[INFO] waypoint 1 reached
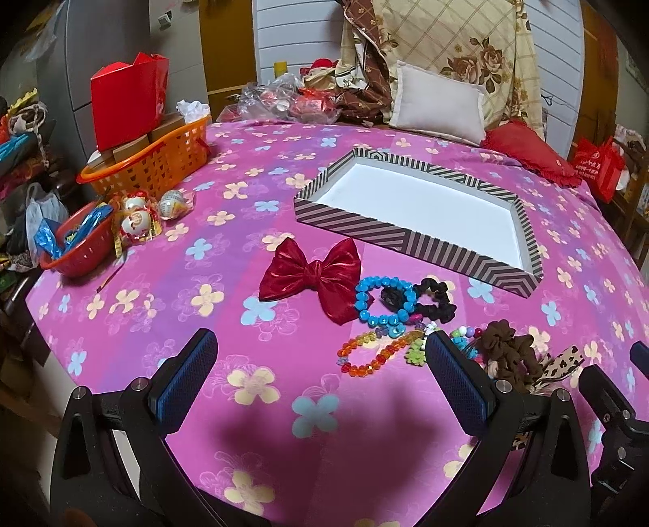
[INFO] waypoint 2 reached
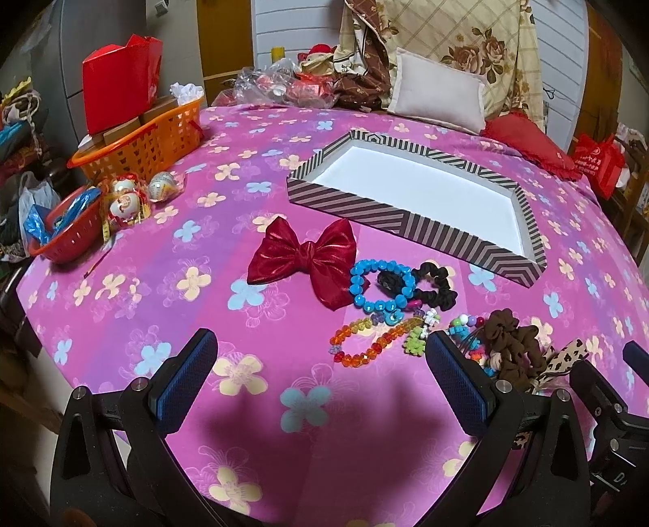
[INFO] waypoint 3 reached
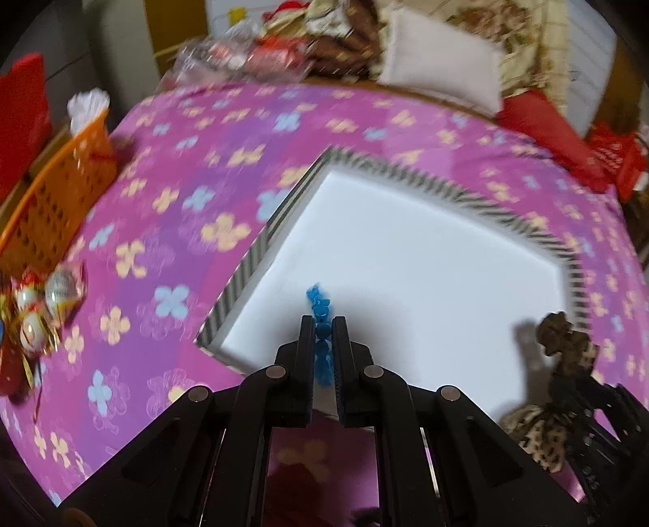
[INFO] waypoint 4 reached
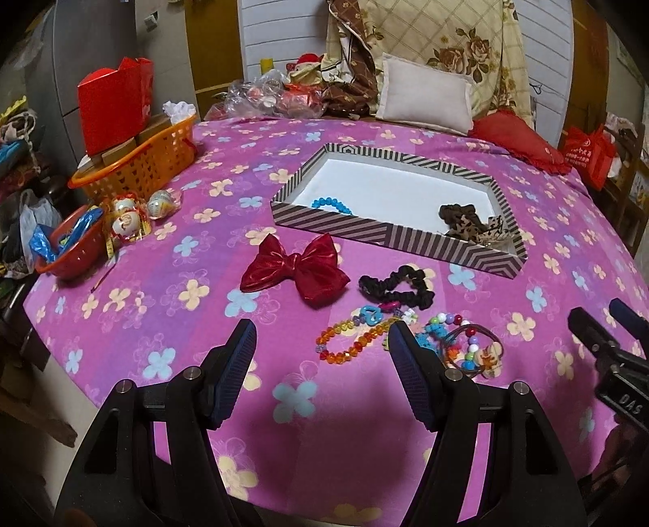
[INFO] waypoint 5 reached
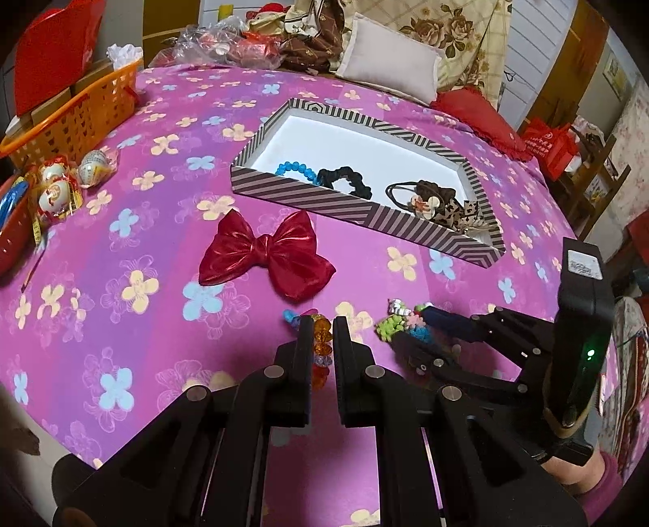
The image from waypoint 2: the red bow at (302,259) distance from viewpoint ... 22.6 cm.
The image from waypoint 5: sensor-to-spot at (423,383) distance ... 18.0 cm.
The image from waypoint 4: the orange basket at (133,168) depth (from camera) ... 33.6 cm.
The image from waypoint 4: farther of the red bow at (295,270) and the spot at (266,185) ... The spot at (266,185).
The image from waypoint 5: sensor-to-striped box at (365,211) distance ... 23.9 cm.
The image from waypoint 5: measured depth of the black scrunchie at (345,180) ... 29.6 cm.
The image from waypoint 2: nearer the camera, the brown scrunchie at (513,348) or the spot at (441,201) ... The brown scrunchie at (513,348).
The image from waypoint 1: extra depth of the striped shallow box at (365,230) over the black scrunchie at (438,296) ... 6.0 cm.
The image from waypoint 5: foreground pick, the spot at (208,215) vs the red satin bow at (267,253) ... The red satin bow at (267,253).
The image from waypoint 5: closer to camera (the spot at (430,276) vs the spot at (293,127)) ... The spot at (430,276).
